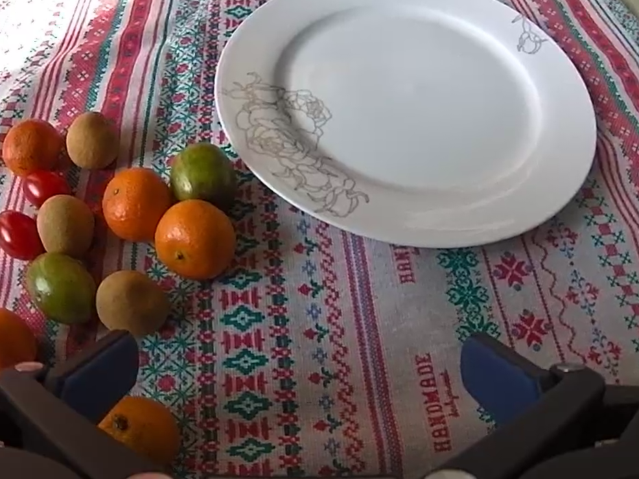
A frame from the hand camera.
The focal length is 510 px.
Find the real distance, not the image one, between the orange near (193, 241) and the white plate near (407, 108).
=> Around 0.134 m.
